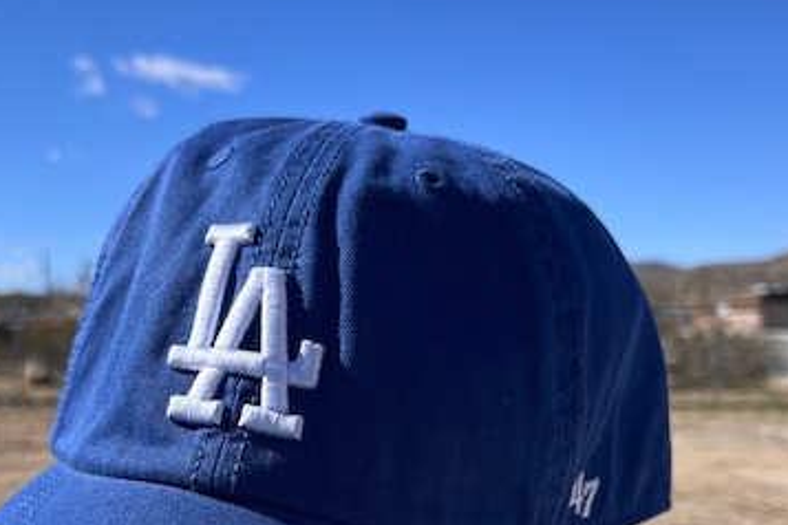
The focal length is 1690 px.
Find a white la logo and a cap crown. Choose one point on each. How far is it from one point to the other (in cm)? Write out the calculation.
White la logo: at (230, 336), depth ≈ 49.7 cm
Cap crown: at (371, 340), depth ≈ 49.5 cm
Gap across the image ≈ 4.1 cm
Depth gap = 49.7 − 49.5 = 0.2 cm
Total distance = √(gap across the image² + depth gap²) = √(4.1² + 0.2²) = 4.1 cm
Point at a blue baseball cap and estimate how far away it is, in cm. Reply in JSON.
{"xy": [314, 473], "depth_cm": 49.2}
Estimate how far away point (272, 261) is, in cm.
50.2
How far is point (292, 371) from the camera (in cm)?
49.0
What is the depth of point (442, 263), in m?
0.511
